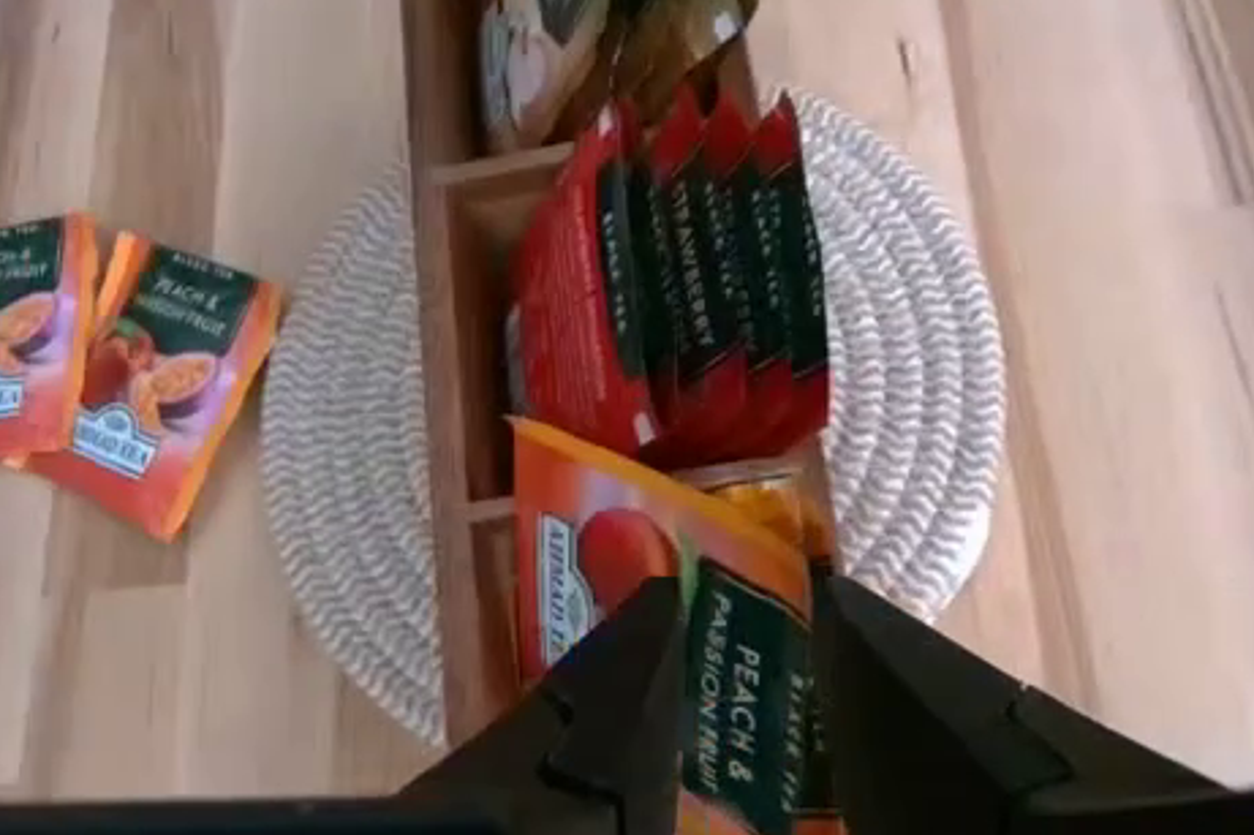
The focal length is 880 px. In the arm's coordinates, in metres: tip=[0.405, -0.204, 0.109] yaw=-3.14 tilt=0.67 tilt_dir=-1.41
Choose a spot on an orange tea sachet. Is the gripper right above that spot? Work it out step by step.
Orange tea sachet: at (637, 550)
Spot straight below the gripper: (768, 637)
Offset right in the image ≈ -0.021 m
Offset up in the image ≈ 0.015 m
Image right, in the arm's axes = (cos(yaw), sin(yaw)) = (cos(-3.14), sin(-3.14)) = (-1.000, -0.002)
Image up, in the arm's axes = (-sin(yaw), cos(yaw)) = (0.002, -1.000)
Move = offset right * image right + offset up * image up = -0.021 * (-1.000, -0.002) + 0.015 * (0.002, -1.000) = (0.021, -0.015) m
New position = tip + move = (0.405, -0.204) + (0.021, -0.015) = (0.426, -0.219) m
Distance to move = sqrt(0.021^2 + (-0.015)^2) = 0.026 m
Lined up (within 0.02 m)? 0.026 >= 0.02, so no
